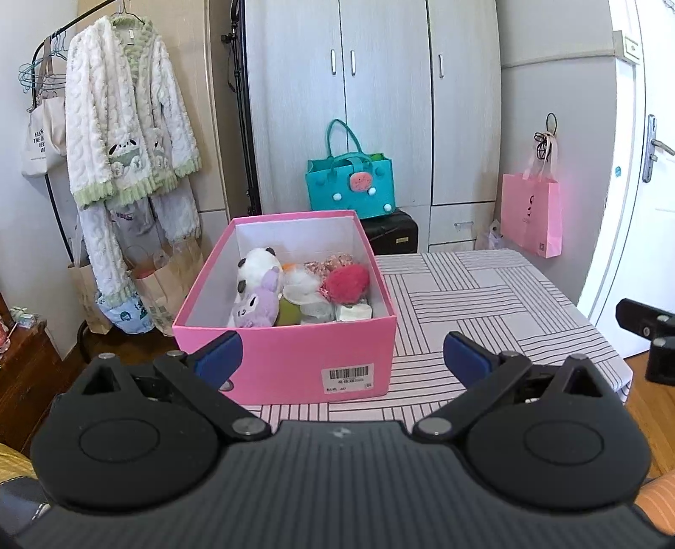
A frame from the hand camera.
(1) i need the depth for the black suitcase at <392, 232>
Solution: 42.6 inches
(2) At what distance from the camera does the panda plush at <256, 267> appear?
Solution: 17.3 inches
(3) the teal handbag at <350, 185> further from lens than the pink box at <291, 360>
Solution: yes
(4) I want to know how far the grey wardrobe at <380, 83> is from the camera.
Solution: 40.2 inches
